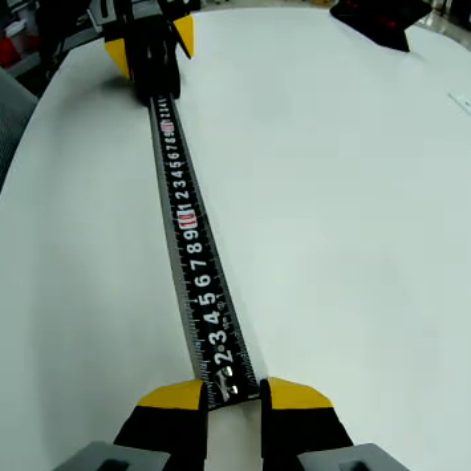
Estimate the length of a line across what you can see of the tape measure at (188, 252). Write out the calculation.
True size: about 2.7 cm
Endpoints: (170, 258), (215, 244)
Size in pixels = sqrt((215 - 170)^2 + (258 - 244)^2) = 47 px
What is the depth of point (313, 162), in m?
0.196
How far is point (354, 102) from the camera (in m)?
0.236
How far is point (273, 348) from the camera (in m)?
0.133
